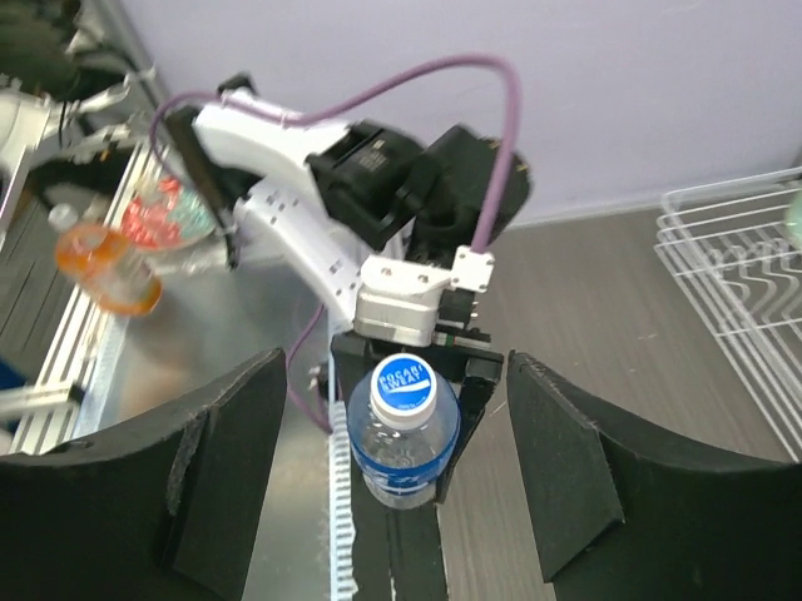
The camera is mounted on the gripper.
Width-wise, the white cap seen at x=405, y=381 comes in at 1 inch.
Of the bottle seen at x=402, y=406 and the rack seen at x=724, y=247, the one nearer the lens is the bottle.
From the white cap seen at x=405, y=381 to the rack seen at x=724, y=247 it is 29 inches.
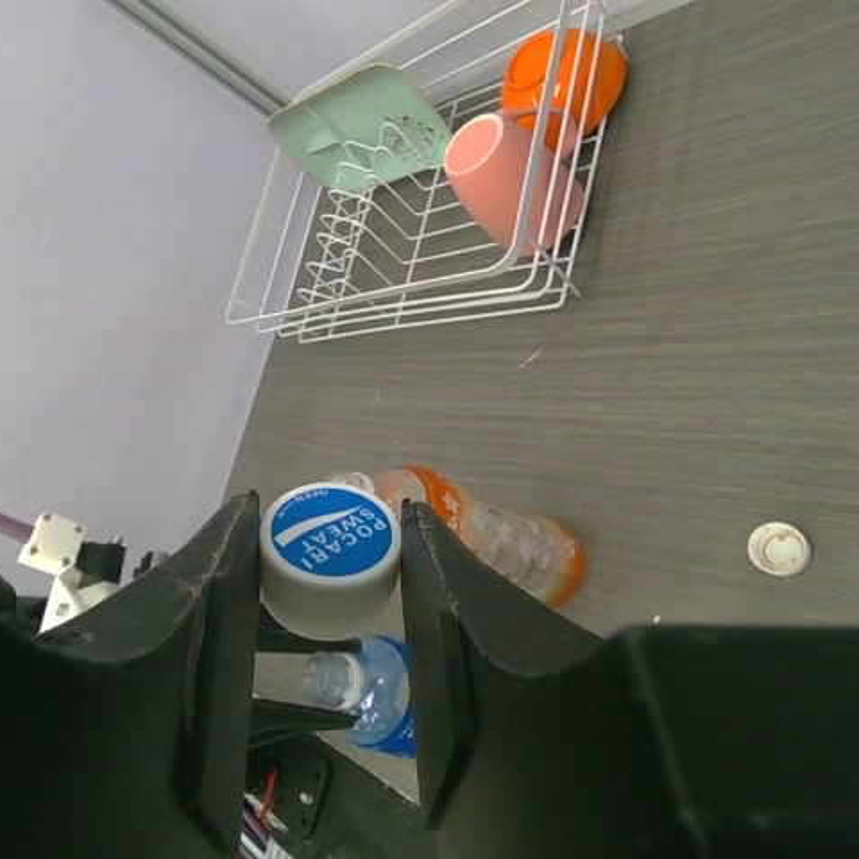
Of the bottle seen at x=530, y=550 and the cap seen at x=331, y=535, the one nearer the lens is the cap.
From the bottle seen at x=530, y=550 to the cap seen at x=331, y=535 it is 14 inches.
